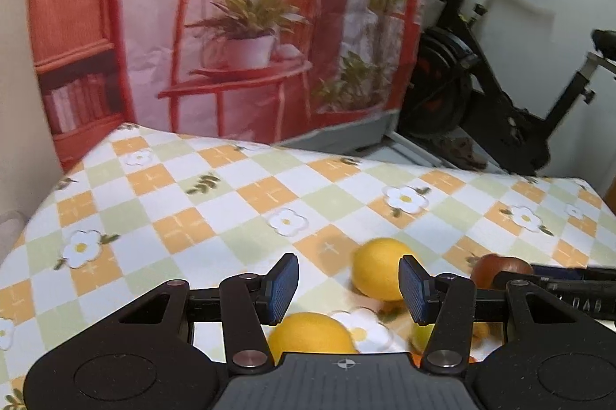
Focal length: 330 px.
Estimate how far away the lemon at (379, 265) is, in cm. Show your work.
True size: about 5.4 cm
Endpoints: (372, 298), (386, 238)
Size in pixels = sqrt((386 - 372)^2 + (298 - 238)^2) = 62 px
Distance = focal length * true size / size in pixels = 330 * 5.4 / 62 = 28.7 cm
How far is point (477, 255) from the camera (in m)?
0.36
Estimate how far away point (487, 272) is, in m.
0.26
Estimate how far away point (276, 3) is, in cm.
75.3
